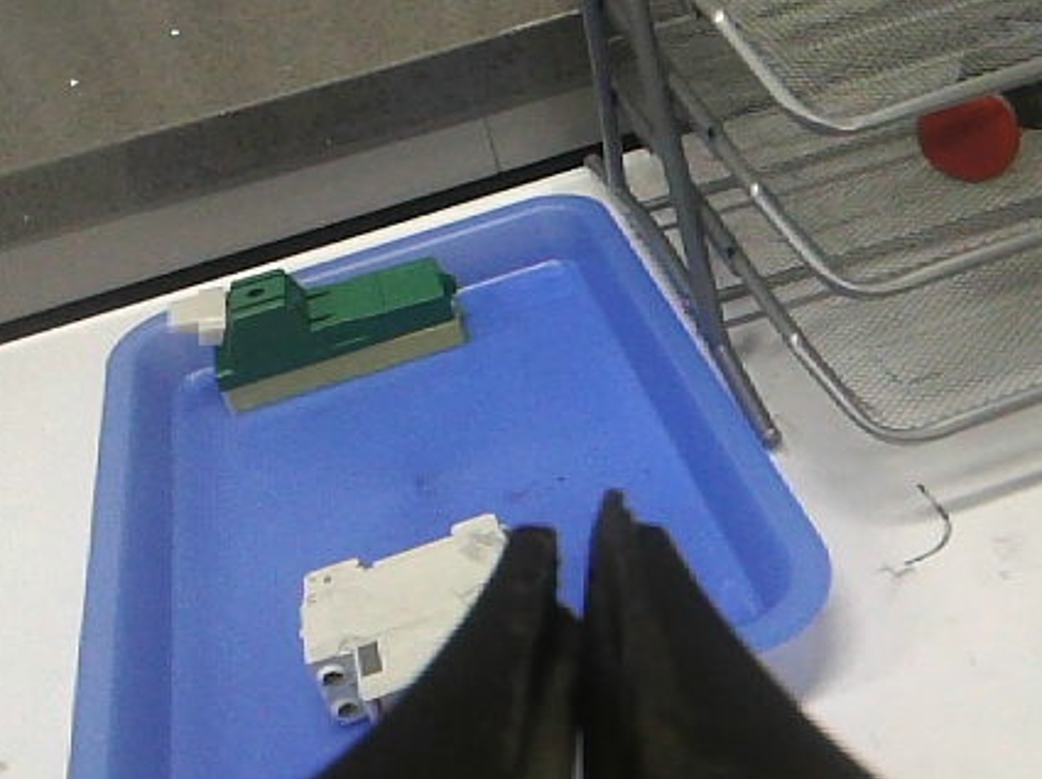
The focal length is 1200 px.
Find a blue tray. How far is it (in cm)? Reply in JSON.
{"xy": [577, 393], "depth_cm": 54.5}
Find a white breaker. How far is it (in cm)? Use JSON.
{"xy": [376, 618], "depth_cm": 41.1}
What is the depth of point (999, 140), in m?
0.464
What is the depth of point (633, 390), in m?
0.537
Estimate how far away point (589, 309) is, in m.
0.596
